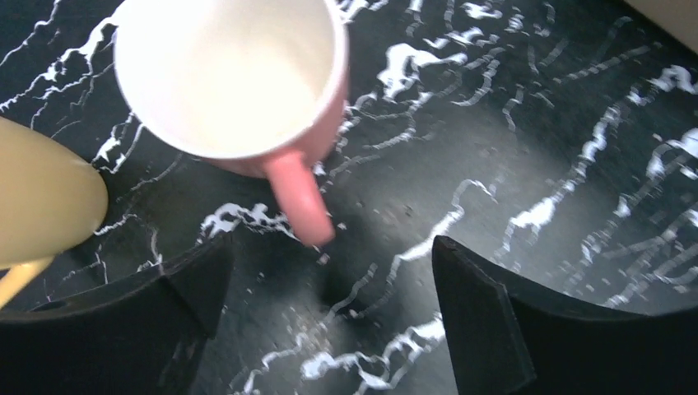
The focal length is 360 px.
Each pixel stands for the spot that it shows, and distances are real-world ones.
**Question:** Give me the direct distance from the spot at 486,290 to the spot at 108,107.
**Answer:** 254 millimetres

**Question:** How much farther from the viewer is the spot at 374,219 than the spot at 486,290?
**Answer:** 126 millimetres

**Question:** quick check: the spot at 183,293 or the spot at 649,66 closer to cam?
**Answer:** the spot at 183,293

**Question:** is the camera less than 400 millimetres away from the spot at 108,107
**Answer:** yep

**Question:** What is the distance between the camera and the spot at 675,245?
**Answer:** 214 millimetres

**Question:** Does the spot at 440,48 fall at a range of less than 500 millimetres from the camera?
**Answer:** yep

